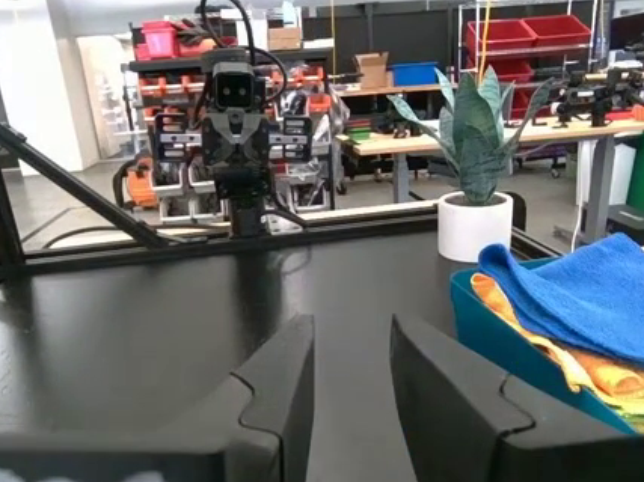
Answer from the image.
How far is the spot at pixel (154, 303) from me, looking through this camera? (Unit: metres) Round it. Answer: 0.57 m
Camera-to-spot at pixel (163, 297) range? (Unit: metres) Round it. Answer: 0.59 m
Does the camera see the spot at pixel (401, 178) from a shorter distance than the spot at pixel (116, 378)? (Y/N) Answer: N
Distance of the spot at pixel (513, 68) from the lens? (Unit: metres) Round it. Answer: 3.94 m
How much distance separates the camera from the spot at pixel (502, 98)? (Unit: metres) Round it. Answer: 0.60 m
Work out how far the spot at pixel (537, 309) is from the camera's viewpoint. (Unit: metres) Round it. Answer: 0.34 m
